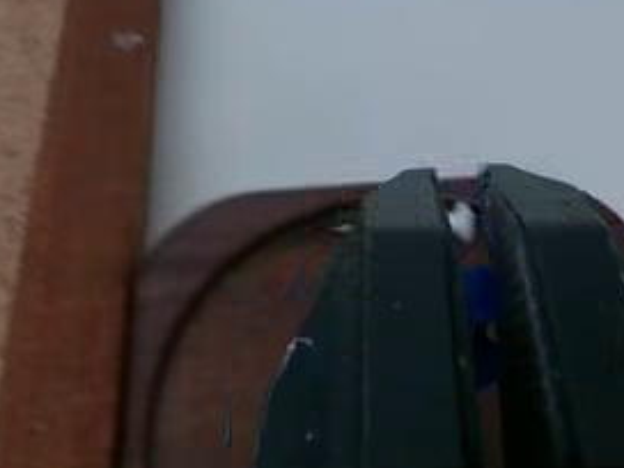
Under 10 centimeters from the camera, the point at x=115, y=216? Nope.
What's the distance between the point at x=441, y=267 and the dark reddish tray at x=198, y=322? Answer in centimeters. 9.2 centimeters.
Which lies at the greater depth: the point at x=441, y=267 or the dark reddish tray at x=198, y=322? The dark reddish tray at x=198, y=322.
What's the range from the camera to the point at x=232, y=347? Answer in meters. 0.156 meters.
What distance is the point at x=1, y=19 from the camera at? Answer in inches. 7.9 inches.
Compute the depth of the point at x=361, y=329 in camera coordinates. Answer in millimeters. 68 millimeters.
